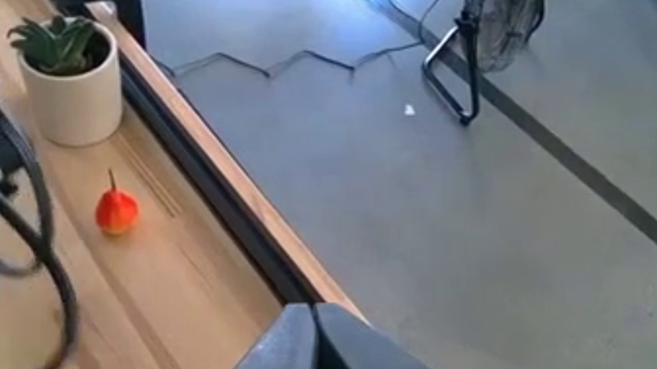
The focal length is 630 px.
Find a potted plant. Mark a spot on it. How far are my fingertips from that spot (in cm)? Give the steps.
Where the fingertips would meet: at (321, 326), depth ≈ 10.9 cm
Potted plant: at (67, 47), depth ≈ 48.3 cm
Ahead = object depth - fingertip depth = 48.3 - 10.9 = 37.4 cm
Right of the fingertips ≈ -15.8 cm
Down from the fingertips ≈ -14.9 cm
Total distance = √(ahead² + right² + down²) = √(37.4² + (-15.8)² + (-14.9)²) = 43.2 cm
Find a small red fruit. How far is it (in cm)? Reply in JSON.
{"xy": [116, 207], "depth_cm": 46.1}
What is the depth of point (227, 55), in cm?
196.6
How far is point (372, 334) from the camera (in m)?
0.090
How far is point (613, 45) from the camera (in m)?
2.180
